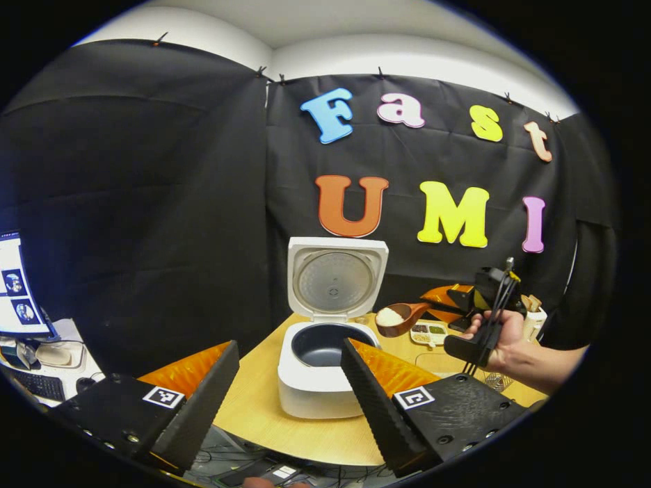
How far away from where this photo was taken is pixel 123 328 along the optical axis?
17.41 inches

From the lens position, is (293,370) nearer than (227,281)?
Yes

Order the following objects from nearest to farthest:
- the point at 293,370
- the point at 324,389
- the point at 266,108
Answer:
the point at 324,389
the point at 293,370
the point at 266,108

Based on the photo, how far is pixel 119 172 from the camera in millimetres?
404

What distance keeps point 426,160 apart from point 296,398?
98.5 centimetres

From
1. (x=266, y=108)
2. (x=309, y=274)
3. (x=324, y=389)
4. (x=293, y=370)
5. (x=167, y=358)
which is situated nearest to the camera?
(x=324, y=389)

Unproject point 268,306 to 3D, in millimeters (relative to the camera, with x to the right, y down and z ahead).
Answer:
(-275, 351, 1015)

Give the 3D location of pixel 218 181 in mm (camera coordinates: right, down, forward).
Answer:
(-401, -278, 744)

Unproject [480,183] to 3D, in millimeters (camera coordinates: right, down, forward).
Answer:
(677, -293, 747)

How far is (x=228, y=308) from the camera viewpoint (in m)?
0.834

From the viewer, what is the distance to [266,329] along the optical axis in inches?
39.92

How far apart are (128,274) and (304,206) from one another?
76.6cm

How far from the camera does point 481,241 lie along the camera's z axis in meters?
0.773

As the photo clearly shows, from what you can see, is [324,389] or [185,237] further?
[185,237]

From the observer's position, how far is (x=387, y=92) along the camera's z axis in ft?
2.583

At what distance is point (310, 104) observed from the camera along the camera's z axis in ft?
2.896

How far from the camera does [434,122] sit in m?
0.758

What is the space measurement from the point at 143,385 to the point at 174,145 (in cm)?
80.7

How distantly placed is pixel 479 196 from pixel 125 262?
52.48 inches

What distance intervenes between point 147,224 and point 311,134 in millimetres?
810

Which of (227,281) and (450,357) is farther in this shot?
(227,281)

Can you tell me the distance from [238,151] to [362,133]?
539 mm

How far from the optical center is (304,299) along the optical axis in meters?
0.529
